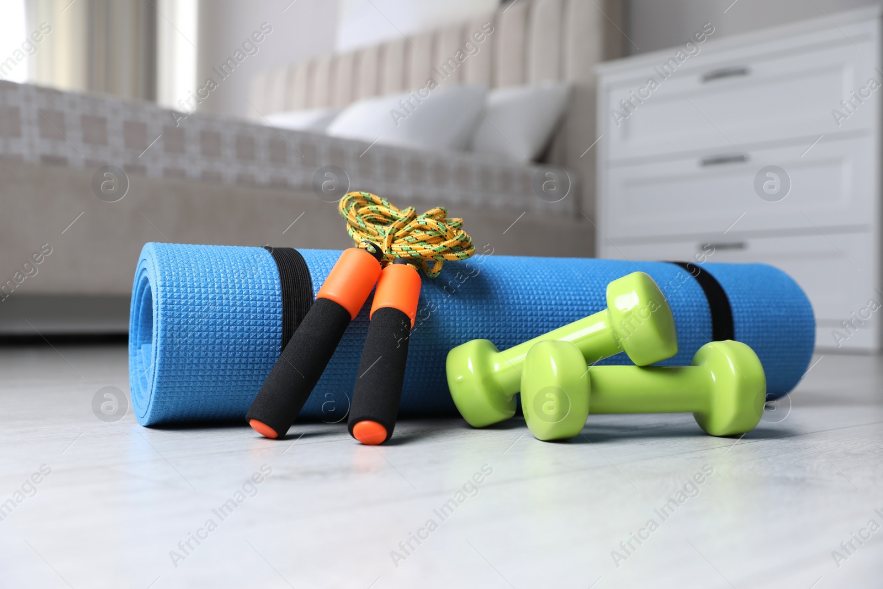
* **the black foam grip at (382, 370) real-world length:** 10.2 cm
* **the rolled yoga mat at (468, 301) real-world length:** 57.7 cm
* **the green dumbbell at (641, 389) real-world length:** 18.7 cm
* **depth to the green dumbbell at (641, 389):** 95.7 cm
